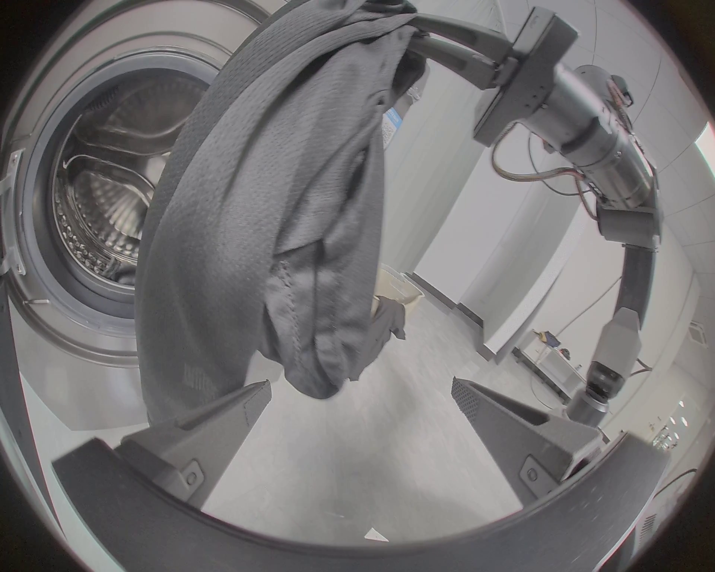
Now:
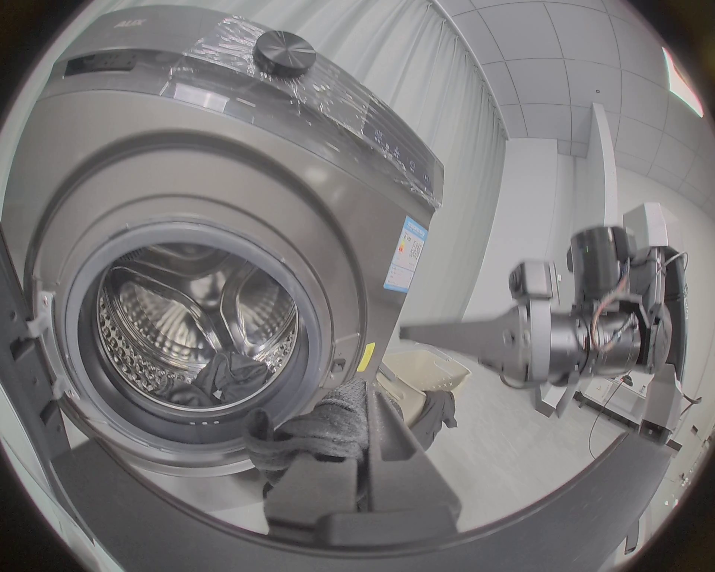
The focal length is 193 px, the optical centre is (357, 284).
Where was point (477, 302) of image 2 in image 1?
[440, 244]
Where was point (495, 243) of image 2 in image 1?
[470, 193]
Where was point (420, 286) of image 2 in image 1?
[387, 214]
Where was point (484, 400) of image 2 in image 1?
[431, 331]
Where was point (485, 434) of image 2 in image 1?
[429, 360]
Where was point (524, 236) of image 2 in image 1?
[499, 193]
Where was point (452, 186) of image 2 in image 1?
[440, 121]
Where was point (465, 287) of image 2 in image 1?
[431, 227]
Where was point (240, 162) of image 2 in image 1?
[237, 11]
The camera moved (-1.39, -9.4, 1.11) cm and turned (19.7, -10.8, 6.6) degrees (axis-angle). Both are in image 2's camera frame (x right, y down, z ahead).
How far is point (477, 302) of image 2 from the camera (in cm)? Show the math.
Same point in image 1: (440, 244)
Lens distortion: too large to triangulate
Estimated depth ≈ 210.9 cm
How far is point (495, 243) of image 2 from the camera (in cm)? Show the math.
Same point in image 1: (470, 193)
Lens distortion: too large to triangulate
Estimated depth ≈ 202.0 cm
